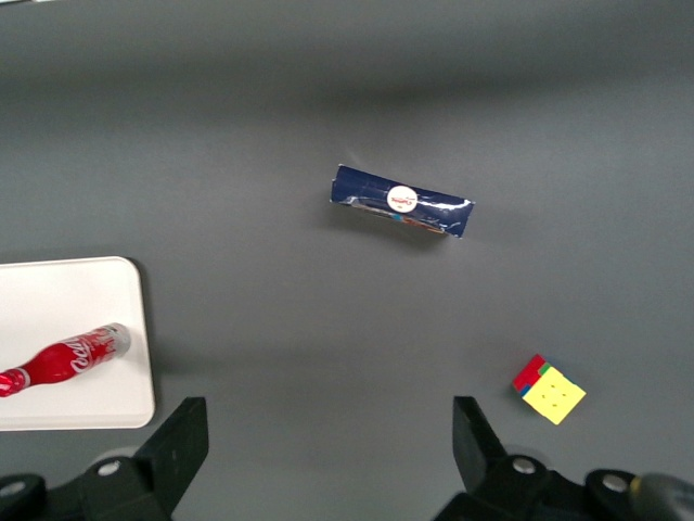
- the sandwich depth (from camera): Not visible
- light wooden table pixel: No light wooden table in this image
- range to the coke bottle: 52.2 cm
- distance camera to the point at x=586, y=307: 57.0 cm
